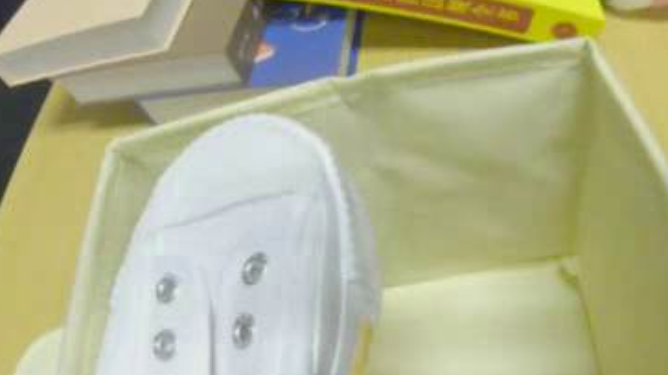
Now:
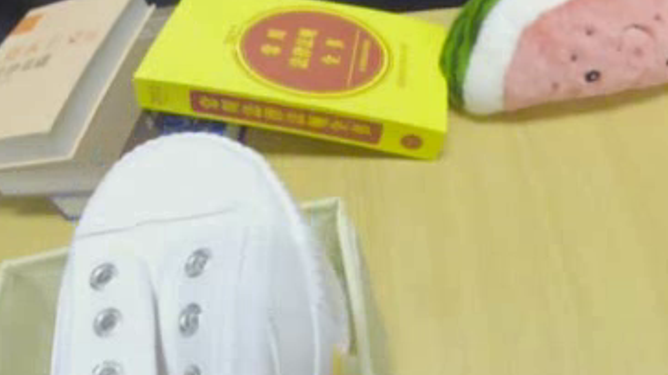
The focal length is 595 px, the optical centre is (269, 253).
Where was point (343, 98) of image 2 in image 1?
out of view
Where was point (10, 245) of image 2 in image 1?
[89, 163]
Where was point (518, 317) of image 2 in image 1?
out of view
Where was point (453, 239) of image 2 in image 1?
hidden
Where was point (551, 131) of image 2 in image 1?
out of view
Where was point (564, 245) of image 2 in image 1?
out of view
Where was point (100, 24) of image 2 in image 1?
out of view
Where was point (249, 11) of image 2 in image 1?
out of view
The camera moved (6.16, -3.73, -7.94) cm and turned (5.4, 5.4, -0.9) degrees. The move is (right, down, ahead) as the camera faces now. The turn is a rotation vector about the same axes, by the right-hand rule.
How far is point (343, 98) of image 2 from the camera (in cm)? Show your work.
In image 1: out of view, so can't triangulate
Estimated depth ~ 47.5 cm
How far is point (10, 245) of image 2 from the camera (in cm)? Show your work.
In image 1: (89, 163)
Lens distortion: too large to triangulate
Estimated depth ~ 56.9 cm
